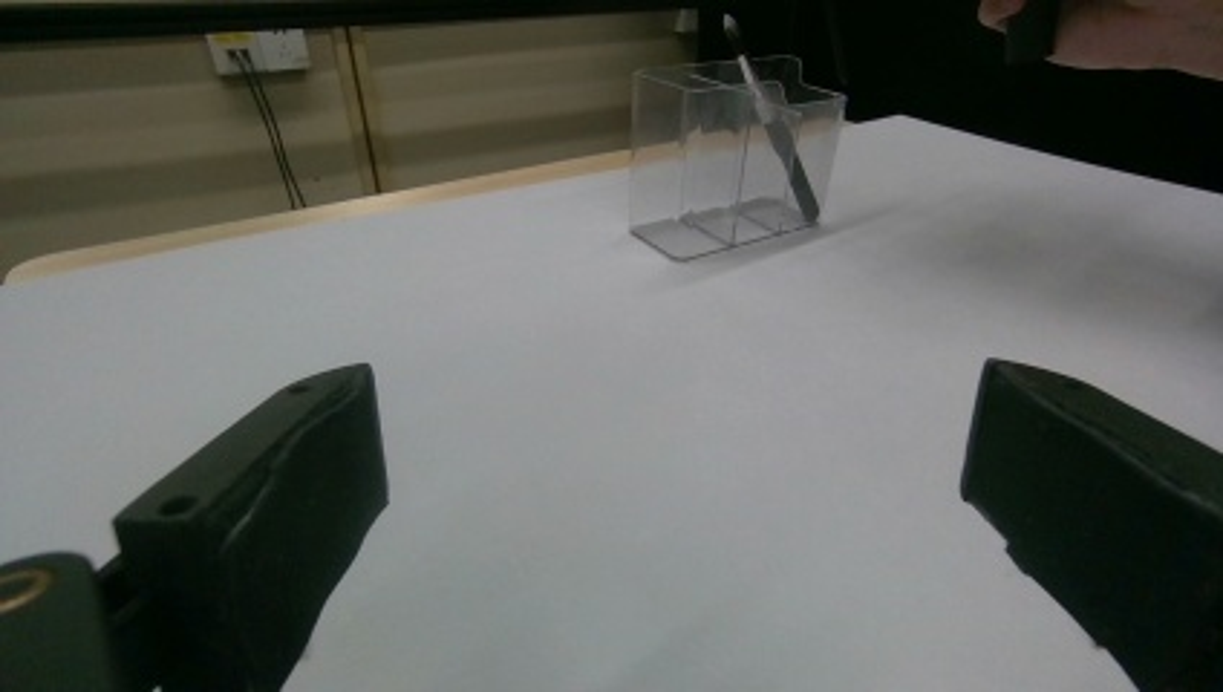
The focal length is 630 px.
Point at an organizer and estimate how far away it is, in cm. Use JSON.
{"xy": [736, 136], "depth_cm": 35.2}
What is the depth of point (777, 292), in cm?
35.1
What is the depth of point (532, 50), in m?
1.537
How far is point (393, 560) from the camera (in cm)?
19.9
